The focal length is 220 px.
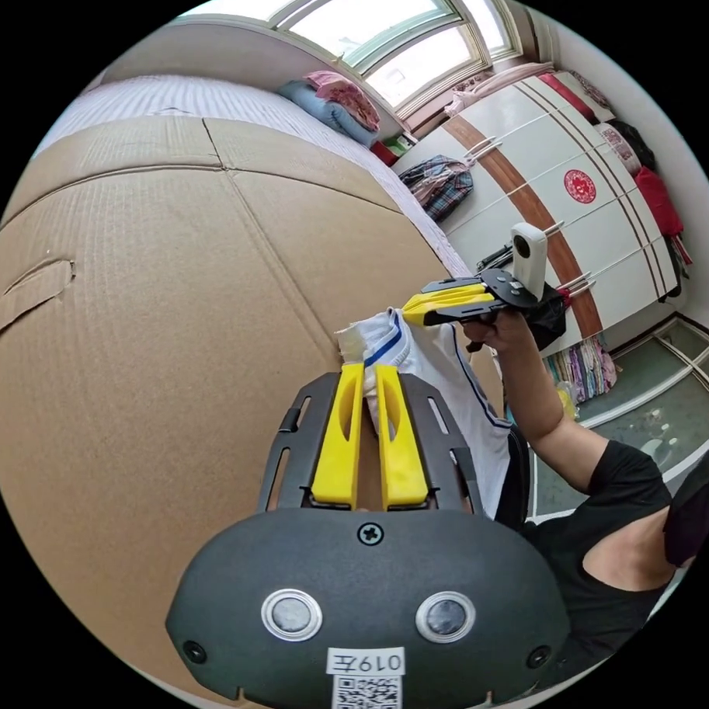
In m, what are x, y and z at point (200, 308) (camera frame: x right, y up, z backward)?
(-0.160, 0.049, -0.193)

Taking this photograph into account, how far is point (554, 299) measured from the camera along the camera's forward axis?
184.7 centimetres

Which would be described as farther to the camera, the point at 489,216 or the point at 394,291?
the point at 489,216

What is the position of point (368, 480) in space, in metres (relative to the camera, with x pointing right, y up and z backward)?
(0.016, -0.149, -0.233)

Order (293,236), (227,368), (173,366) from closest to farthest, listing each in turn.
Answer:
(173,366), (227,368), (293,236)

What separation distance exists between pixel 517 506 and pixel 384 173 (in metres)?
2.178

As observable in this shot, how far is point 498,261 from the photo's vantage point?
2.169 meters

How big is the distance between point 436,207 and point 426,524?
9.805 ft

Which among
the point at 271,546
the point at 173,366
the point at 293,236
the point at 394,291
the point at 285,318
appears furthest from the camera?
the point at 394,291

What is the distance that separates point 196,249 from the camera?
0.696 ft

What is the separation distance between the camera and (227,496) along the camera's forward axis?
141 mm

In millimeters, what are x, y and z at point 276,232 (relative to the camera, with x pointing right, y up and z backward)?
(-129, 200, -315)

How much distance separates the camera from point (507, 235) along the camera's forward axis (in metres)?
2.039

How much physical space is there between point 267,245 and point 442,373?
1.294 ft

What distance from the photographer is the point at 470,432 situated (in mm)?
439

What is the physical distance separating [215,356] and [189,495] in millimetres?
128

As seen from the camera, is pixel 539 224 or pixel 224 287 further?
pixel 539 224

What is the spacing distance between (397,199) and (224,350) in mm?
1351

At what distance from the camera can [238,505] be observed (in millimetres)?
143

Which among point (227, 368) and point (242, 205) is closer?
point (227, 368)

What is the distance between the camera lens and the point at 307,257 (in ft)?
1.106

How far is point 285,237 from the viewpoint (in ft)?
1.067

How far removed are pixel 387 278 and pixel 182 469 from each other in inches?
19.67
